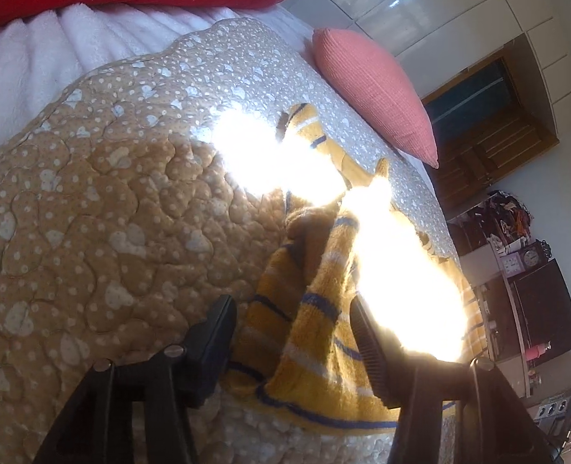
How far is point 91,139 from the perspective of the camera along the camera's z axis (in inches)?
3.89

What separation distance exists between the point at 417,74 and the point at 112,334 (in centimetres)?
228.0

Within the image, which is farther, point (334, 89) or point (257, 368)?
point (334, 89)

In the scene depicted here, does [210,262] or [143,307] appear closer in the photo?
[143,307]

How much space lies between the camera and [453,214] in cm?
213.3

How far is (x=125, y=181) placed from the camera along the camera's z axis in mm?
107

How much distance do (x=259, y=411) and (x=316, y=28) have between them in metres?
2.088

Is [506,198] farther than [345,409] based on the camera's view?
Yes

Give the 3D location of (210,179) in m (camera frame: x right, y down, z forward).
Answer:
(-0.045, -0.032, 0.148)

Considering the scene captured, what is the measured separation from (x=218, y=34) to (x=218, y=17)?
77 millimetres

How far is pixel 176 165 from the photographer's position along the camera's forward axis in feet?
0.440

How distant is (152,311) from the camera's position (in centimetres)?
9.4

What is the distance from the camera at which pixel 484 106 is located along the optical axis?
218.2 centimetres

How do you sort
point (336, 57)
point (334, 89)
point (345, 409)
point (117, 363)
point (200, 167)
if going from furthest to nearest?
1. point (334, 89)
2. point (336, 57)
3. point (200, 167)
4. point (345, 409)
5. point (117, 363)

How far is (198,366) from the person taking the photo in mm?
67

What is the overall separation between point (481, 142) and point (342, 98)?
9.350ft

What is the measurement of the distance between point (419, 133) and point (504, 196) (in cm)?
200.4

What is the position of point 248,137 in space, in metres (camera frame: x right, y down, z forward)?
(-0.030, -0.075, 0.195)

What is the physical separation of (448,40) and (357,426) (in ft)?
7.562

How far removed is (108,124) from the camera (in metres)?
0.109

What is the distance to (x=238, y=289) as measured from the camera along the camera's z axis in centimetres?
12.9

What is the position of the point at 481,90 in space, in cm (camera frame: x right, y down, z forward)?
(233.5, -171.6, 205.6)

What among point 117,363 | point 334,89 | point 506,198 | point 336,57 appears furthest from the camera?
point 506,198
